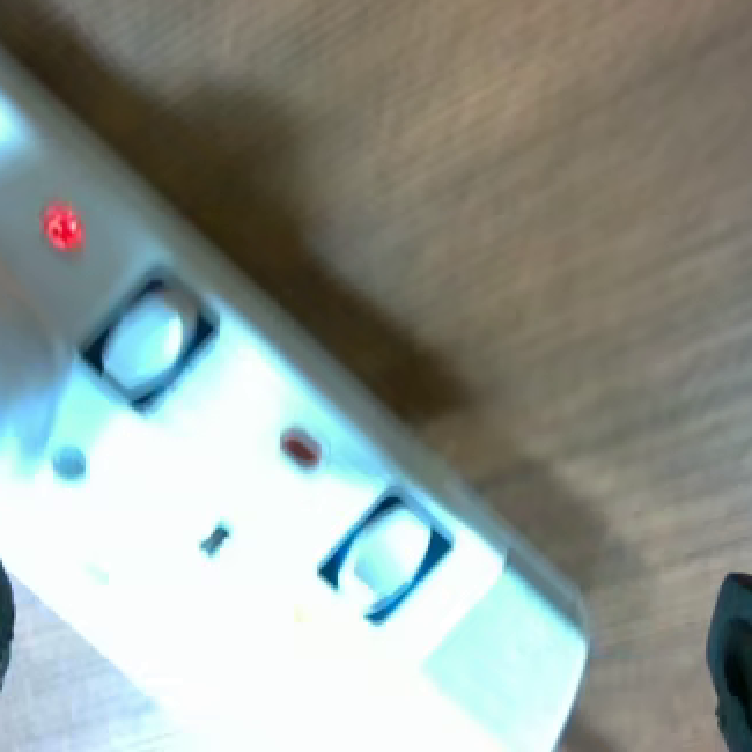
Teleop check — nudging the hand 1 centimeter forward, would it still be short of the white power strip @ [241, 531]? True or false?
true

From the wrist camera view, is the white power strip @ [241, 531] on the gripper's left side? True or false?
true

